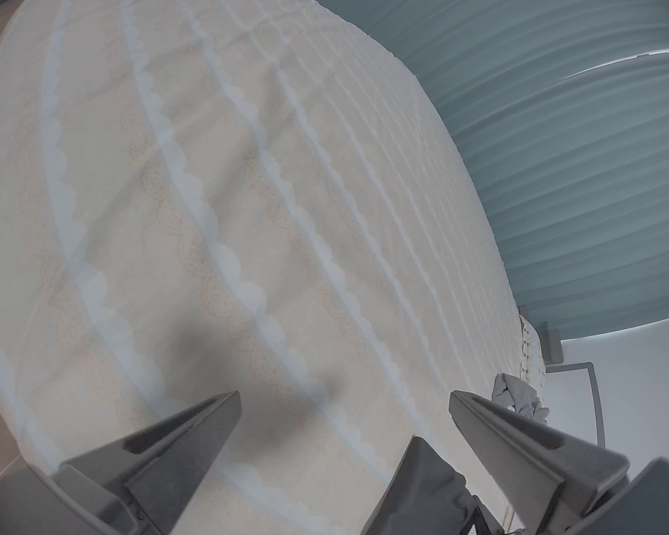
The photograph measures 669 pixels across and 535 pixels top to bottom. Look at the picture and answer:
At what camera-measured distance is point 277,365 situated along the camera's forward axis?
0.465ft

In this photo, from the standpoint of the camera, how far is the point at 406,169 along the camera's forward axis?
1.255 feet

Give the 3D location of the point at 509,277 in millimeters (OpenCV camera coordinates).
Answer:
(1207, 52, 1334)

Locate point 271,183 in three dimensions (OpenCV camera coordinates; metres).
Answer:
(-0.052, -0.069, 0.179)

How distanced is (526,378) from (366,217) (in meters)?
1.16

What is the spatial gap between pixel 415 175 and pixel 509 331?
80.4cm

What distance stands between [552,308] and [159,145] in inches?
81.68

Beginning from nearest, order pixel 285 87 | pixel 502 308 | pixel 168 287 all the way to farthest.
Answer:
pixel 168 287
pixel 285 87
pixel 502 308

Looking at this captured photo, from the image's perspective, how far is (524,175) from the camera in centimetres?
105.5

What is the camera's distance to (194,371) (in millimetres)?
107

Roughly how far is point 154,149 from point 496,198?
160.5 centimetres

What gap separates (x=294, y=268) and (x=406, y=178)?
28.8cm

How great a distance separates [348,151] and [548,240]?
1.55m

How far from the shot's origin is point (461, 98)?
1.08 metres

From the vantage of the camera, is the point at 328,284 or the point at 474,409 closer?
the point at 474,409

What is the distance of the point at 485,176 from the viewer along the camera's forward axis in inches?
47.23

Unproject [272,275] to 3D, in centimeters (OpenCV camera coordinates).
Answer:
(-4.4, 0.5, 15.9)

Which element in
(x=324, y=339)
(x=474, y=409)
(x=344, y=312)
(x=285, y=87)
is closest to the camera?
(x=474, y=409)

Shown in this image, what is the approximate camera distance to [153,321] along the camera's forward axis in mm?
101

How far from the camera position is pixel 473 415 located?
0.212ft

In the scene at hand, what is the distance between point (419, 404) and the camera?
232mm

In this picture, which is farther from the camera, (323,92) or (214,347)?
(323,92)

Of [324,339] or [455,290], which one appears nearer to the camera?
[324,339]
